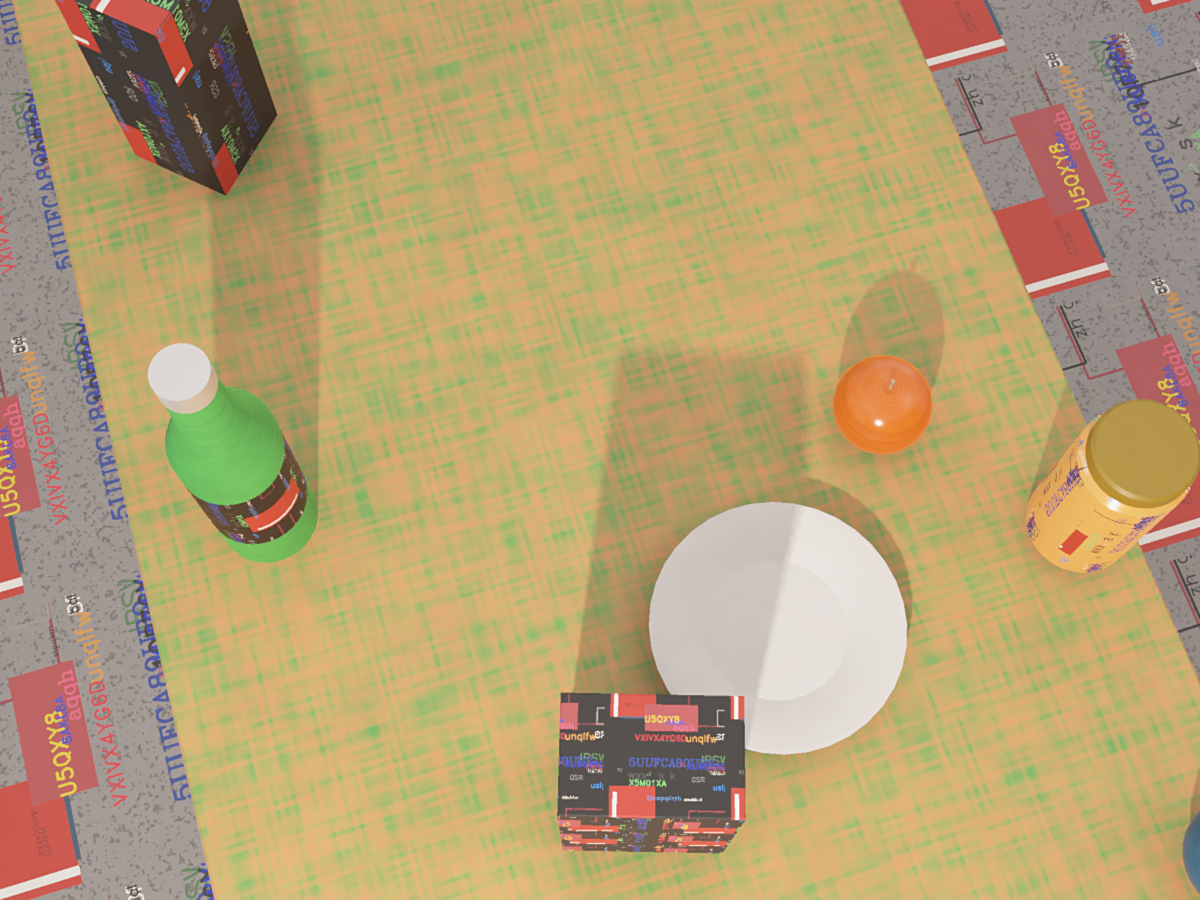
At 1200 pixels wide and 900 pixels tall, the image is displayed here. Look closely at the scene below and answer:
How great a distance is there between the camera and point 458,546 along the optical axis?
99.8cm

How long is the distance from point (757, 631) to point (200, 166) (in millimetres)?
463

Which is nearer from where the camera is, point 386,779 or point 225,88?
point 386,779

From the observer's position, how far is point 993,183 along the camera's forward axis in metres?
1.962

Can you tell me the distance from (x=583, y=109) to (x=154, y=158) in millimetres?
286

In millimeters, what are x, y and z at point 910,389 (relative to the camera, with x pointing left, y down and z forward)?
(-186, -36, 975)

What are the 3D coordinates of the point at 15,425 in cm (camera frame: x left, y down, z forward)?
(66.4, -2.8, 185.3)

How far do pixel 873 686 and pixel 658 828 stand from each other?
0.190m

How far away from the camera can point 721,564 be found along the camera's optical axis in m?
0.986

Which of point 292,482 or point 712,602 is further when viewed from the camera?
point 712,602

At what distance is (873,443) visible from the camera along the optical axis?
0.984 metres

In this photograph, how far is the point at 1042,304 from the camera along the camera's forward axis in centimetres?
190.8

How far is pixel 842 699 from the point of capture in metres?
0.956

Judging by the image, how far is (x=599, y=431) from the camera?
1023 millimetres

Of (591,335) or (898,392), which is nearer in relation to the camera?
(898,392)

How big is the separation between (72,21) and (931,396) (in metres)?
0.551

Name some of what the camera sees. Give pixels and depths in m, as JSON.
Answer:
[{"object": "plate", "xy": [781, 623], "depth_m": 0.978}, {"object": "jar", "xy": [1113, 485], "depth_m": 0.868}]

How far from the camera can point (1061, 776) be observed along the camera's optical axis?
952 mm
